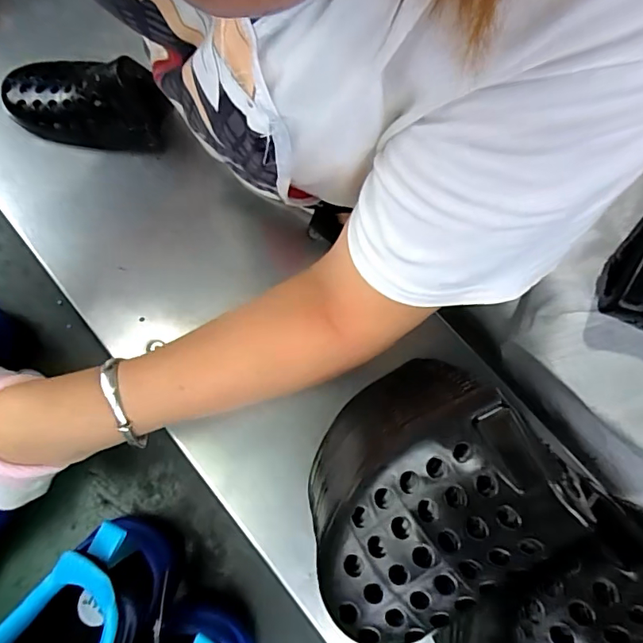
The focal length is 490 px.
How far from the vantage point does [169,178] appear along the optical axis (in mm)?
482

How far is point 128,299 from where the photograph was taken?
16.70 inches

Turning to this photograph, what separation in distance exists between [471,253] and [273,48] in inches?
4.78

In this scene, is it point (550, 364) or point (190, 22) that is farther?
point (550, 364)

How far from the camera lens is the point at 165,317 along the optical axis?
1.406ft

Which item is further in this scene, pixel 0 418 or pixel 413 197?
pixel 0 418

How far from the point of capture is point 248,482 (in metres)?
0.385

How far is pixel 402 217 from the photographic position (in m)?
0.219

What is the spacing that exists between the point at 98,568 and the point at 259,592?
0.147 meters

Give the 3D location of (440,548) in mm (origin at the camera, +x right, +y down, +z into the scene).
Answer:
(55, 105, 235)

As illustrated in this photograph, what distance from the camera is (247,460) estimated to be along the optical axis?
38.7 centimetres

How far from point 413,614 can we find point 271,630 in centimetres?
19.5

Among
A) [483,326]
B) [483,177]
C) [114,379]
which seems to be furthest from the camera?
[483,326]

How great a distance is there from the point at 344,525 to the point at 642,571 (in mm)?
129

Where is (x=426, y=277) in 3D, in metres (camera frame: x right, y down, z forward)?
(0.049, -0.021, 0.235)

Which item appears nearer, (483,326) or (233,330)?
(233,330)

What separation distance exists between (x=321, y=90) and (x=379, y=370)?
0.247m

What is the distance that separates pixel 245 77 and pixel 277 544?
1.064 feet

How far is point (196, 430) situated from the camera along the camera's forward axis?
376 millimetres

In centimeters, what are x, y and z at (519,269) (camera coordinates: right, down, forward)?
(9.6, -2.6, 24.3)

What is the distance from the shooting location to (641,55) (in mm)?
134

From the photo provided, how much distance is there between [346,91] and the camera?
199 mm

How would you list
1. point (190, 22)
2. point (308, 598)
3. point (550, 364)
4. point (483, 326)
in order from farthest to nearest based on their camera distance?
point (483, 326), point (550, 364), point (308, 598), point (190, 22)
